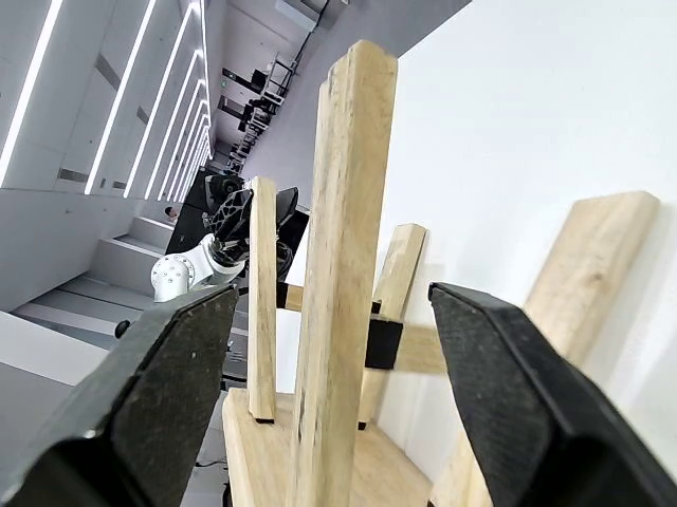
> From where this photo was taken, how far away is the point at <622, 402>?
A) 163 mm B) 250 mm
A
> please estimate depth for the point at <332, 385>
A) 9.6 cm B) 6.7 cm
A
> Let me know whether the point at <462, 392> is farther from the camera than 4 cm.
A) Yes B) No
A
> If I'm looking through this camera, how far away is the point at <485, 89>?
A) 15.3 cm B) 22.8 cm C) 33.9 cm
C
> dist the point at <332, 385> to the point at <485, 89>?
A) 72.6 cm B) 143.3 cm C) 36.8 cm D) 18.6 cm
C
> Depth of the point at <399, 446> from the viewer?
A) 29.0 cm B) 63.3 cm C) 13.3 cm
A
